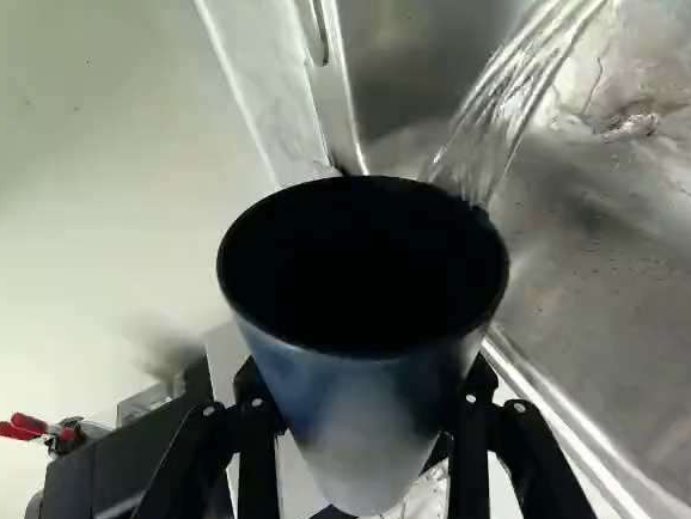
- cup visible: Yes.
